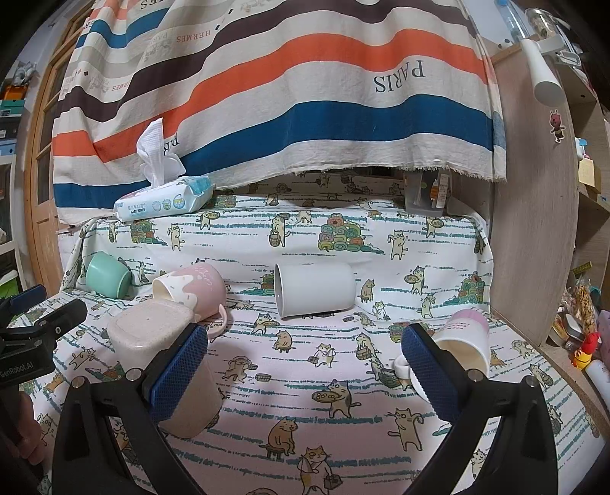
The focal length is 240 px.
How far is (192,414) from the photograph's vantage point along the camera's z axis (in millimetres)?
140

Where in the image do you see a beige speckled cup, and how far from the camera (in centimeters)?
(141, 340), 11.6 centimeters

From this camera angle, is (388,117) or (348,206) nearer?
(388,117)

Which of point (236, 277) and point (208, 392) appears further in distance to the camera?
point (236, 277)

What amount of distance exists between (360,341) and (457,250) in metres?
0.260

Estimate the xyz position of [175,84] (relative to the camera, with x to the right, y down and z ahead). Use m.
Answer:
(-0.290, -0.385, 0.356)

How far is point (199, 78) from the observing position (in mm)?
350

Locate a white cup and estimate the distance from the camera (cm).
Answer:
(315,289), 32.0 cm

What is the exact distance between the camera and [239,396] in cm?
19.3

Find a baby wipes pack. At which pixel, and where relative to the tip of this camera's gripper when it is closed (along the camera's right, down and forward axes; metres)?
(164, 204), offset (-0.259, -0.133, 0.239)

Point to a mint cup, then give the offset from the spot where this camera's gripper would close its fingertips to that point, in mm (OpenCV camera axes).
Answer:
[109,274], offset (-406, 0, 230)

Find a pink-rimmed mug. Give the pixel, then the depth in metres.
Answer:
(461, 343), 0.154 metres

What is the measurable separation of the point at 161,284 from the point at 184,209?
162mm

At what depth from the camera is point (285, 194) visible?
48.8cm

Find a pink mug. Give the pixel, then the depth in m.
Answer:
[195,291], 0.282 m

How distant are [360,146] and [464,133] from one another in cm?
17.6

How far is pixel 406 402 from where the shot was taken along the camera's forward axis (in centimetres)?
18.1

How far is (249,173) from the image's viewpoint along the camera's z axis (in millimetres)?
425

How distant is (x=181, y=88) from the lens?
0.370 metres

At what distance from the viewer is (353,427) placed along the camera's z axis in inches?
6.18

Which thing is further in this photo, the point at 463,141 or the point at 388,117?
the point at 388,117

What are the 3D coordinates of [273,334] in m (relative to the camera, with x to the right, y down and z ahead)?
(-0.043, 0.105, 0.301)

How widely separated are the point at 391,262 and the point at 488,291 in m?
0.216
